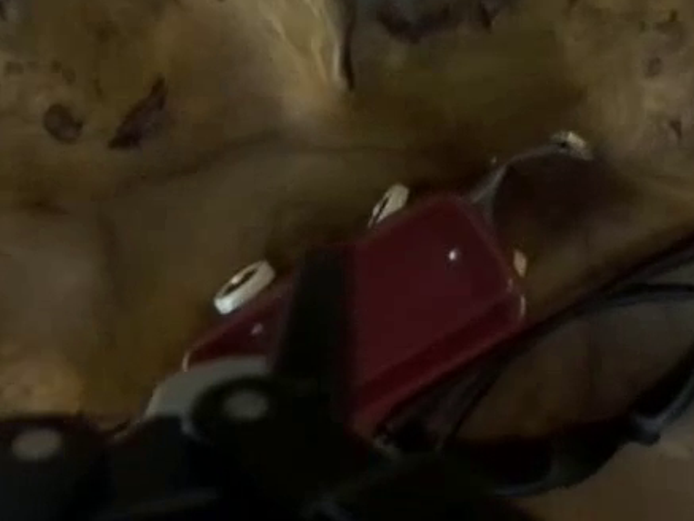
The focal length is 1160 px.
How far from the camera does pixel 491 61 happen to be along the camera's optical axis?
34.4cm

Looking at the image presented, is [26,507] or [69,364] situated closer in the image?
[26,507]

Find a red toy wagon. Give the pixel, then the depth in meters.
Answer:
(437, 291), 0.368 meters

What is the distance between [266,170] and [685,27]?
0.142 m

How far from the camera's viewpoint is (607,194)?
372mm

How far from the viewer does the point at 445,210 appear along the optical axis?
36.2cm

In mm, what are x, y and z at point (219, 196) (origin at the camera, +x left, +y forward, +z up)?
(41, 389, 22)

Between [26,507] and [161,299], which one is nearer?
[26,507]

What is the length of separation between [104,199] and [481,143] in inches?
4.81

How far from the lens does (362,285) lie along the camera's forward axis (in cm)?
37.2

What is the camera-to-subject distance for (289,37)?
34.7 centimetres

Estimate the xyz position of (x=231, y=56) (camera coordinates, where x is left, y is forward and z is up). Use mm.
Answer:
(36, 360, 63)

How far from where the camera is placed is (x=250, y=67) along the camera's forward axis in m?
0.362

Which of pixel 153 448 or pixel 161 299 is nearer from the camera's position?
pixel 153 448

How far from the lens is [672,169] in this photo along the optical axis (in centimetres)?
35.4

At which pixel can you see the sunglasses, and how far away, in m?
(597,447), 0.391 m

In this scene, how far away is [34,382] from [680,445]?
214 mm

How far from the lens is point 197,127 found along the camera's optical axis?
37.3cm

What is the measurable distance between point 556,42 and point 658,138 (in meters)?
0.044
